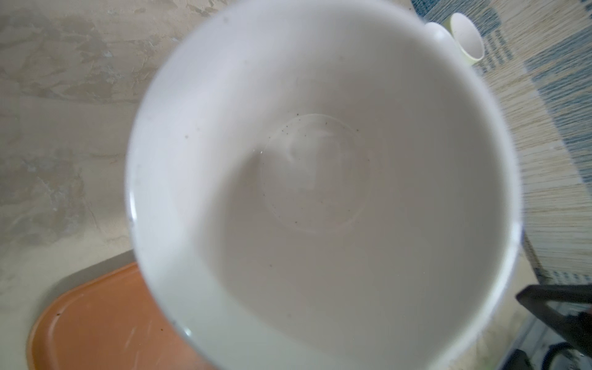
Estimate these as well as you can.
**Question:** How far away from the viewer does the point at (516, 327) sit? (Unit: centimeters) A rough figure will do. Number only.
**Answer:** 38

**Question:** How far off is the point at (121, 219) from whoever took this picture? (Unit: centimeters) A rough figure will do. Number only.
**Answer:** 21

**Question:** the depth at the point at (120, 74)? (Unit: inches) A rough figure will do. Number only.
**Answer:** 9

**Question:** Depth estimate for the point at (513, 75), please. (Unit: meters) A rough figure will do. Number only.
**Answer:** 0.43

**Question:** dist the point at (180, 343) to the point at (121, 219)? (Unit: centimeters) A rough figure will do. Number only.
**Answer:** 13

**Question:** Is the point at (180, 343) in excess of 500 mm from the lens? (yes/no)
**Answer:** no

